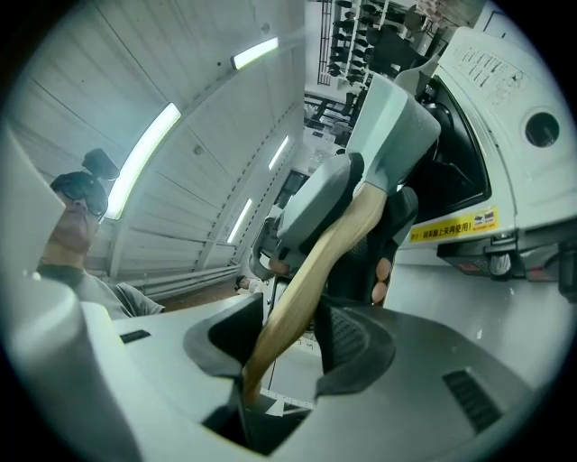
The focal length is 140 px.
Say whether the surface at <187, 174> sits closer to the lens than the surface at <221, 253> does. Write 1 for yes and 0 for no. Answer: 1
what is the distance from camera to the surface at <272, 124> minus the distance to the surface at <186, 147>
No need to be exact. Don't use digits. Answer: One hundred fifty-six centimetres
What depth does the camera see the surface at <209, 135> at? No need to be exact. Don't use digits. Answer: One hundred sixty-five centimetres
